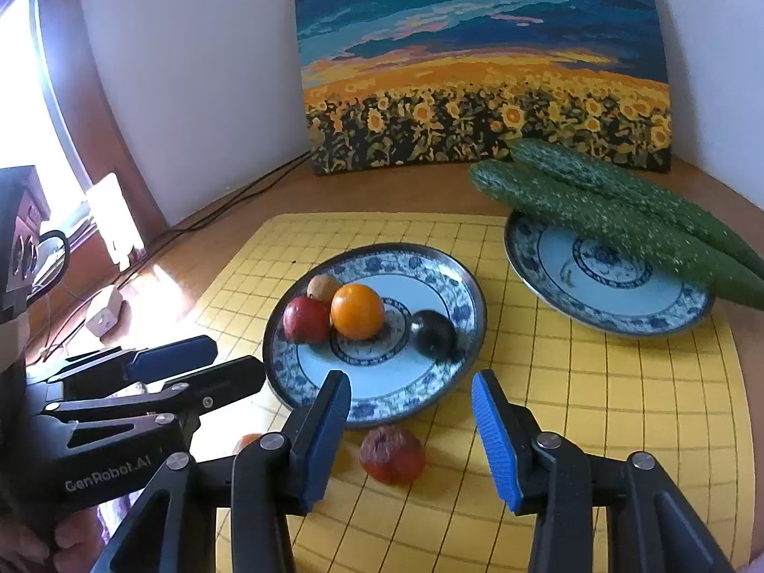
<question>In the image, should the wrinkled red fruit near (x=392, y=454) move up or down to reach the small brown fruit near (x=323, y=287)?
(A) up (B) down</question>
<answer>A</answer>
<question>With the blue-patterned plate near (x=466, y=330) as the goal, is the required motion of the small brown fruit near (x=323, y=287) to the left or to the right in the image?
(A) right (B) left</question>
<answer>A</answer>
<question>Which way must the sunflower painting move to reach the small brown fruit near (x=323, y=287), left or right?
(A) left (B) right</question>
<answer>A</answer>
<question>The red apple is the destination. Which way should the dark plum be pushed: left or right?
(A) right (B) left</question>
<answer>B</answer>
